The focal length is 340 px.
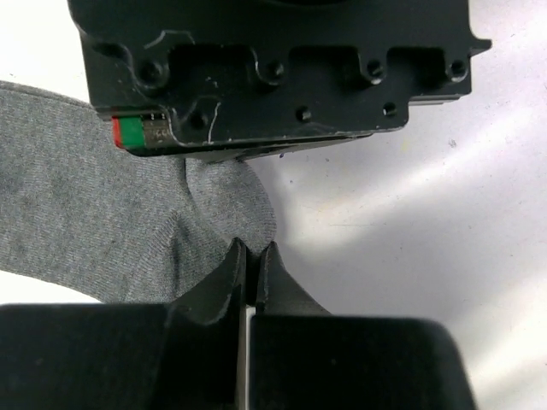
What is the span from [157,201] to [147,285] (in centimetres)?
4.0

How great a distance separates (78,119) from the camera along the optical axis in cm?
16.5

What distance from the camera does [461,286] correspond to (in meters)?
0.15

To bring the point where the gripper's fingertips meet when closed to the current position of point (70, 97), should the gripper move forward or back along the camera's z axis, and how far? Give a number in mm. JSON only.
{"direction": "forward", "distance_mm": 18}

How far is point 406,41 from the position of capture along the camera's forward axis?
64mm

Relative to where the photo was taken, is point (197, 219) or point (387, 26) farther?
point (197, 219)

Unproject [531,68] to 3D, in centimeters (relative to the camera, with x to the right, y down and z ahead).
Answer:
(12.6, -6.7, 16.1)

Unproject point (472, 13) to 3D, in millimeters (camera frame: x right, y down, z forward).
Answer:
(99, -96, 164)

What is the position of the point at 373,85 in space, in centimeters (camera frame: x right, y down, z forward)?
(2.0, -2.3, 6.4)

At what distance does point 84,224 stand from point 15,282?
0.04m

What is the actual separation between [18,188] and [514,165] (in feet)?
0.79

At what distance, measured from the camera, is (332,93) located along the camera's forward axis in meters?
0.07

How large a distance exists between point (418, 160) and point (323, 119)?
112 millimetres

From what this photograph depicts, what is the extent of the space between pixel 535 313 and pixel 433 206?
0.07 m

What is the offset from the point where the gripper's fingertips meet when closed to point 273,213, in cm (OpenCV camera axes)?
(0.6, -1.5, 0.0)

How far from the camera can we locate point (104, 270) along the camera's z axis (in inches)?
6.27

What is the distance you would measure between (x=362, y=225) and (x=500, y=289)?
0.229ft

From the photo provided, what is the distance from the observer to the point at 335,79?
0.214 feet

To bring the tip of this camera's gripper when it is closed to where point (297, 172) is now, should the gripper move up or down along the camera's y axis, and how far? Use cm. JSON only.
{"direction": "up", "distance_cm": 3.5}

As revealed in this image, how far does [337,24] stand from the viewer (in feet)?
0.20

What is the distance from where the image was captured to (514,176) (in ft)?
0.52

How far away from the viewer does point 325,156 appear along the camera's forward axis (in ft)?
0.53

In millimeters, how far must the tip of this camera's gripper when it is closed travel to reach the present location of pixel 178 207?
44

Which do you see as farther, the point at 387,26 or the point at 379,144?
the point at 379,144

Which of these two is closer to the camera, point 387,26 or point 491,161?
point 387,26
